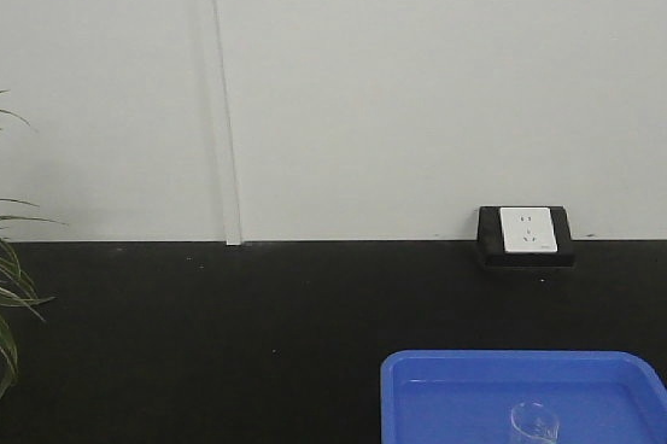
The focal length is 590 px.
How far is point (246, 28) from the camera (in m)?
0.911
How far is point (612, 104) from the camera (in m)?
0.977
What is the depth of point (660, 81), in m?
0.960
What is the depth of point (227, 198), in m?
1.017
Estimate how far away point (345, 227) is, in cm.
106.0
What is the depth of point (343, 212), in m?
1.048
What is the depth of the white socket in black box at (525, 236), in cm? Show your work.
True span ~ 10.9 cm
Opposite edges: (525, 205), (525, 267)
Apparent span = 267 - 205 = 62 px
Distance = focal length * true span / apparent span = 590 * 10.9 / 62 = 103.7 cm
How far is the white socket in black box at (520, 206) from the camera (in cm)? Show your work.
True span ~ 14.4 cm
Opposite edges: (479, 206), (561, 205)
Apparent span = sqrt((561 - 479)**2 + (206 - 205)**2) = 82 px
Distance = focal length * true span / apparent span = 590 * 14.4 / 82 = 103.6 cm
